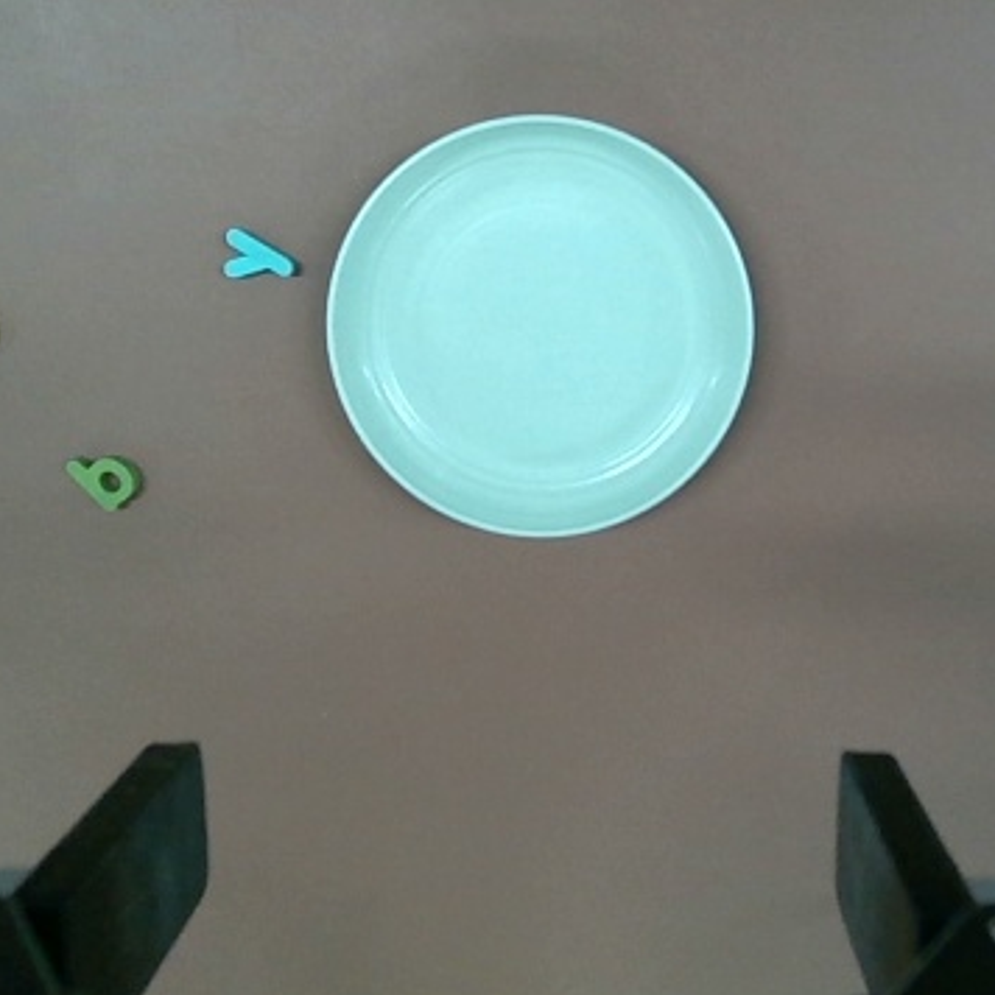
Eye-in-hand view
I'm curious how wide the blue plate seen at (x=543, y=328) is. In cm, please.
Approximately 19.8 cm.
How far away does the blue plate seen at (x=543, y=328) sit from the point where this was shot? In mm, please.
Approximately 523 mm.
